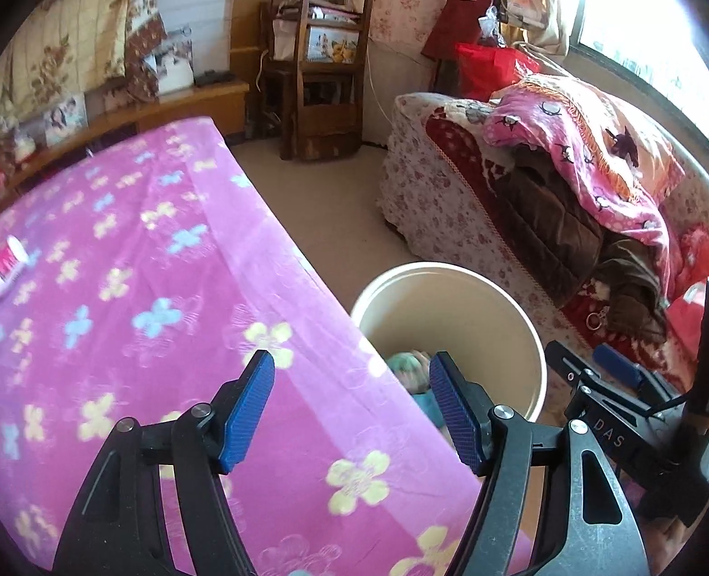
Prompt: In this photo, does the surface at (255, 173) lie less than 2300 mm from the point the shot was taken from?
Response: yes

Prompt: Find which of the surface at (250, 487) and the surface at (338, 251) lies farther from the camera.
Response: surface at (338, 251)

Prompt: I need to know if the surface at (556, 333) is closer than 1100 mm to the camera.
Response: yes

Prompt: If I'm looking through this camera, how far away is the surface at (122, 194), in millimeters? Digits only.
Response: 276

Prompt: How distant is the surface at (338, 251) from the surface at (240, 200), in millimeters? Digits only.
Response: 629

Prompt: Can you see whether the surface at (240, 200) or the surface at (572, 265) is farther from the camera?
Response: surface at (572, 265)

